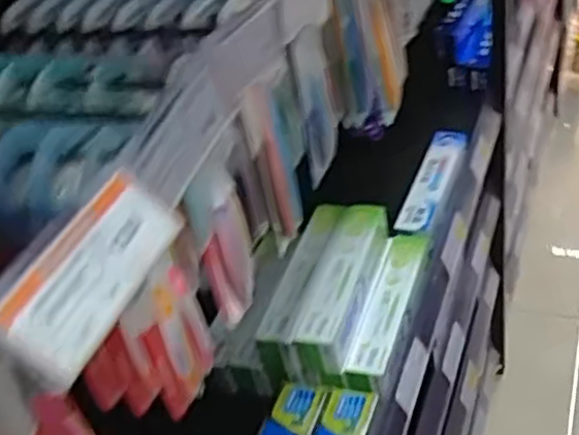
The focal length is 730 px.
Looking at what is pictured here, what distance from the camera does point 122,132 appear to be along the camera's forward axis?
17.20 inches

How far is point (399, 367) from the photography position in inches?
32.61

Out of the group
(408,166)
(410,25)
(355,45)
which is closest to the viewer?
(355,45)

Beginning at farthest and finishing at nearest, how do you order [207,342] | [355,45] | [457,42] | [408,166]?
[408,166] → [457,42] → [355,45] → [207,342]

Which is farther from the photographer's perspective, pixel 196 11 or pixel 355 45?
pixel 355 45

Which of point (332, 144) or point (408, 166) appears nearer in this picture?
point (332, 144)

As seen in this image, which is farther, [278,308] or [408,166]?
[408,166]

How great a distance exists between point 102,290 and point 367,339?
1.727 feet

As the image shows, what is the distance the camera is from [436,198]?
986 millimetres

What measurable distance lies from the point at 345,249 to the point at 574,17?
2.015m

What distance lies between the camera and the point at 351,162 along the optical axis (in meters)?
1.329

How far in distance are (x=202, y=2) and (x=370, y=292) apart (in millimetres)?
408

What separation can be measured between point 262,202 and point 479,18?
2.785 feet

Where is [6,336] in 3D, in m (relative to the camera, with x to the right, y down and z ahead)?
(-0.102, 0.045, 0.298)

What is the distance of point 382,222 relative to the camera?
0.924 metres

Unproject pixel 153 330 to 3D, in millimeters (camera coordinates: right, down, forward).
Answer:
(-87, 76, 510)

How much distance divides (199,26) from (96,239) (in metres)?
0.292

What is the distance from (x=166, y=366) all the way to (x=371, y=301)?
1.202ft

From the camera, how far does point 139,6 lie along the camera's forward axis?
58.1 centimetres

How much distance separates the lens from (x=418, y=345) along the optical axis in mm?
854

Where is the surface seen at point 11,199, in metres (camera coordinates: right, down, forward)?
(-0.150, -0.008, 0.452)

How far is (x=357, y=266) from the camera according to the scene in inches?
34.10

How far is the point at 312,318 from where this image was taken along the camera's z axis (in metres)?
0.792
